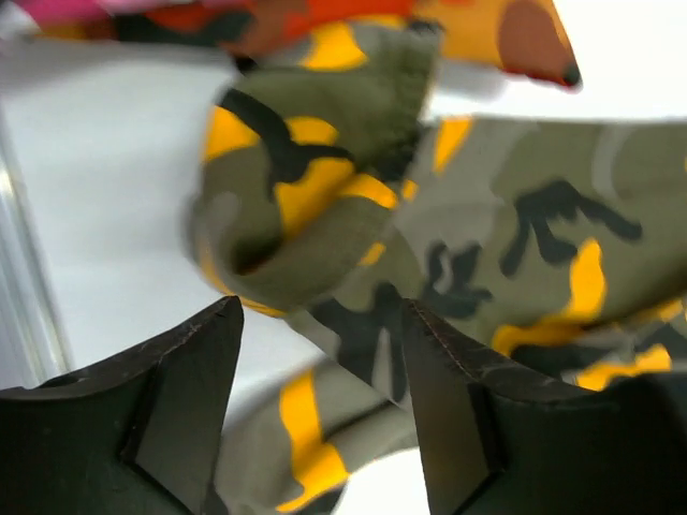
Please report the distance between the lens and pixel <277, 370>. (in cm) 27
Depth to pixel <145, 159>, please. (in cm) 23
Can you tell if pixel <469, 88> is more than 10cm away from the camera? yes
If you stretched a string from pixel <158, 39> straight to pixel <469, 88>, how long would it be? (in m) 0.16
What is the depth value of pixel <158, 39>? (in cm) 19
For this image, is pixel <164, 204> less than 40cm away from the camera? yes
